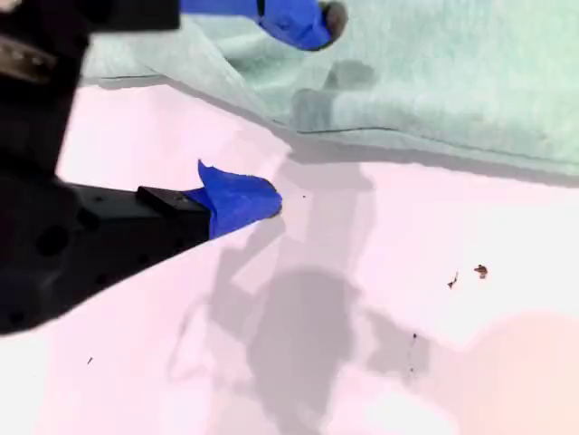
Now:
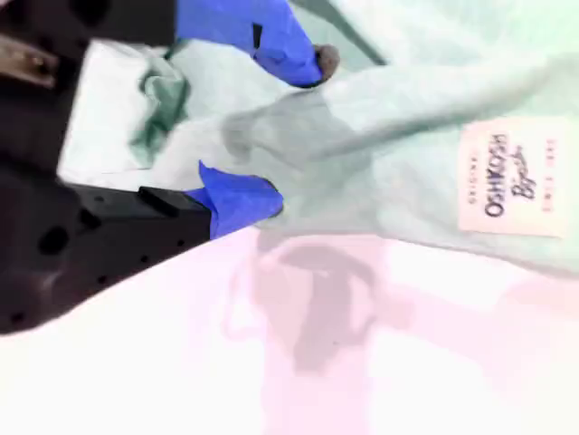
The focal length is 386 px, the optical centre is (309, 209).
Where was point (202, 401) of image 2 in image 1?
[165, 333]
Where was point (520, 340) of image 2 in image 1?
[513, 217]
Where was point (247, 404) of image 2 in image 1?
[216, 328]
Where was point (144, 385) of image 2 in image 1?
[102, 325]
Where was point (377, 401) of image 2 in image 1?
[360, 302]
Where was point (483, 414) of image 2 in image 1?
[471, 297]
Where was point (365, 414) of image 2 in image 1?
[345, 318]
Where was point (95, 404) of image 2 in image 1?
[38, 355]
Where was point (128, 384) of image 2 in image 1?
[83, 327]
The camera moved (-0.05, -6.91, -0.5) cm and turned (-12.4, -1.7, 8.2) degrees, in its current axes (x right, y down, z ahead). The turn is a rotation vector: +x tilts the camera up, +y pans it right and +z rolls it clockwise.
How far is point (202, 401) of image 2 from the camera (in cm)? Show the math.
Same point in image 1: (165, 333)
Lens distortion: too large to triangulate
Estimated depth ≈ 18.3 cm
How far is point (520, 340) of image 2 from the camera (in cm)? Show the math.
Same point in image 1: (513, 217)
Lens distortion: too large to triangulate
Estimated depth ≈ 11.0 cm
